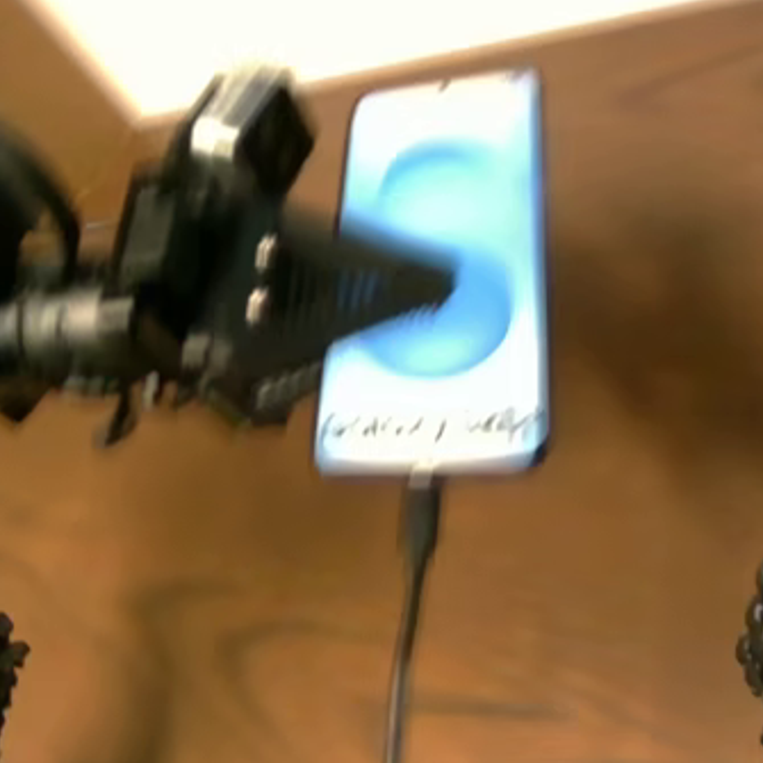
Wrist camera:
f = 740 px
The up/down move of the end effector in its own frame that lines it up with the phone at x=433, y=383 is 2.8 cm down.
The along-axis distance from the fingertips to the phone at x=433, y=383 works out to 14.3 cm.
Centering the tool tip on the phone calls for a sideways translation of 2.5 cm to the right.
